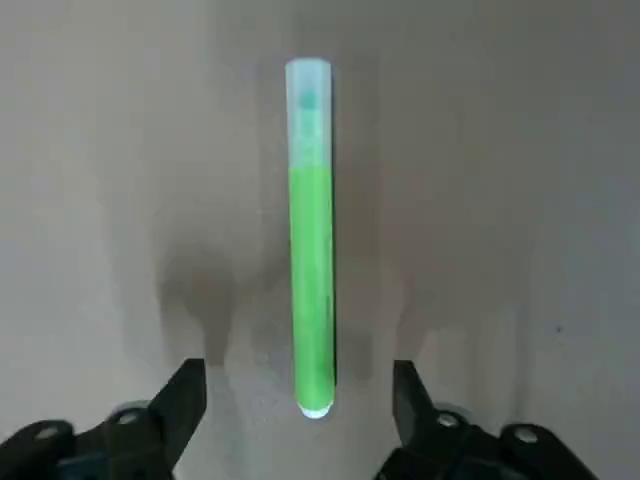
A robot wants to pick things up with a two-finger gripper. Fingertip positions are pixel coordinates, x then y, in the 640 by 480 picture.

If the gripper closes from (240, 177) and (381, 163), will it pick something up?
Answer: Yes

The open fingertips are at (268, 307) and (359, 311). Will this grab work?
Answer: Yes

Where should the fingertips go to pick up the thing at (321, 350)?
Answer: [[275, 263], [351, 262]]

